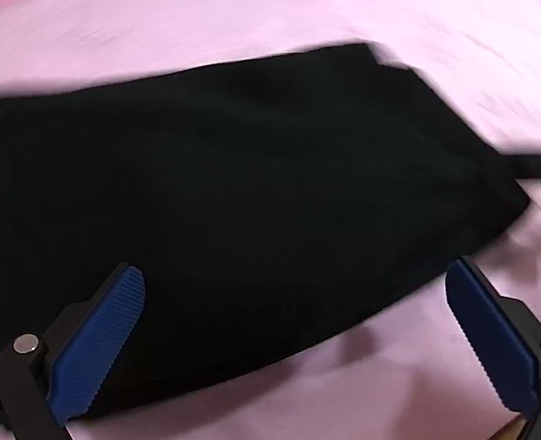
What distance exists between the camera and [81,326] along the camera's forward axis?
0.083m

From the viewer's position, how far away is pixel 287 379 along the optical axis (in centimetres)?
18.9

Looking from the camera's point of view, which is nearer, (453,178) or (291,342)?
(291,342)

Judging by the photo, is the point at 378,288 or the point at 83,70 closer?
the point at 378,288

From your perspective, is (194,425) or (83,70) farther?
(83,70)

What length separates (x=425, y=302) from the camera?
8.35 inches

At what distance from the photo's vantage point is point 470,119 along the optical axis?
0.295 metres

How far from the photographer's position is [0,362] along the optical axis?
62 millimetres

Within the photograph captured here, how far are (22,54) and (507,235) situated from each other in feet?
1.705

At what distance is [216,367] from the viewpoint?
0.613 feet

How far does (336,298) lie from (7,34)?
50.6 centimetres

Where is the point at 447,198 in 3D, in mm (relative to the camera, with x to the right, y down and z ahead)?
(118, -11, 231)

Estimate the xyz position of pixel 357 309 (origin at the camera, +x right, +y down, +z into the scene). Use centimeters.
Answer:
(4.8, 5.2, 20.5)

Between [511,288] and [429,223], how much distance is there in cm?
7.8

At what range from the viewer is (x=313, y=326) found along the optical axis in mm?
199

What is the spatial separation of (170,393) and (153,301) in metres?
0.051

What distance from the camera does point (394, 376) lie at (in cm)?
19.0

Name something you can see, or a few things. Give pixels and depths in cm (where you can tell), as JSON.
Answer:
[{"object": "black pants", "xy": [233, 196]}, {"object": "pink sheet", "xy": [233, 0], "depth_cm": 38.9}]
